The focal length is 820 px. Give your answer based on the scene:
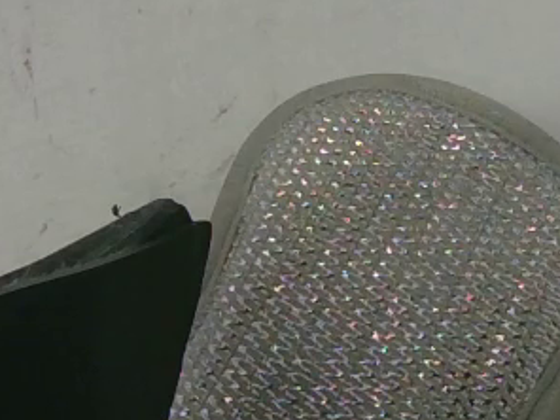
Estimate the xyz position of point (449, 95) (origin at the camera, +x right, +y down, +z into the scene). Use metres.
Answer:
(0.040, -0.027, 0.191)

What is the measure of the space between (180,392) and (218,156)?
6.2 cm

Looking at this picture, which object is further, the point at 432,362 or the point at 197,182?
the point at 197,182

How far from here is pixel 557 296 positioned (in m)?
0.171

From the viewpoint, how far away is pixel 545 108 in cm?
20.7

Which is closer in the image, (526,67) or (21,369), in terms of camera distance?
(21,369)

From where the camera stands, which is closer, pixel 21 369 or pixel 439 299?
pixel 21 369

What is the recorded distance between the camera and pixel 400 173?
0.609 feet

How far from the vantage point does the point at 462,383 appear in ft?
0.551

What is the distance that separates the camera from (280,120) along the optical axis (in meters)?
0.197

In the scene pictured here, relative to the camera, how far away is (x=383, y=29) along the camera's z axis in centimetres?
22.3

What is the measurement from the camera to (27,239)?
21.0cm

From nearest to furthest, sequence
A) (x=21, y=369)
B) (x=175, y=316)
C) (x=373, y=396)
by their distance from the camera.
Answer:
(x=21, y=369) < (x=175, y=316) < (x=373, y=396)

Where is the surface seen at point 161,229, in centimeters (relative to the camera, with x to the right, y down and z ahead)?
(-1.8, 0.3, 13.6)

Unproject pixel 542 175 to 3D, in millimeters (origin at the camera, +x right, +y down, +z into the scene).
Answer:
(59, -8, 180)

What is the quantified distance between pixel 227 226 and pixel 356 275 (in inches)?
1.24

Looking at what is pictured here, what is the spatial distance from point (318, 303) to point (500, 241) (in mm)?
41

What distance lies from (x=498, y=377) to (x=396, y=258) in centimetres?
3.3

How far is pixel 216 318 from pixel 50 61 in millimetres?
93

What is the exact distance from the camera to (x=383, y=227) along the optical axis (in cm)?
18.1

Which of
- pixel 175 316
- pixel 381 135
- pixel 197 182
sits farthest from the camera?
pixel 197 182

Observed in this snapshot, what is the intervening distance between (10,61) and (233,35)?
0.059 meters

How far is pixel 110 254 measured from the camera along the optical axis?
0.121m
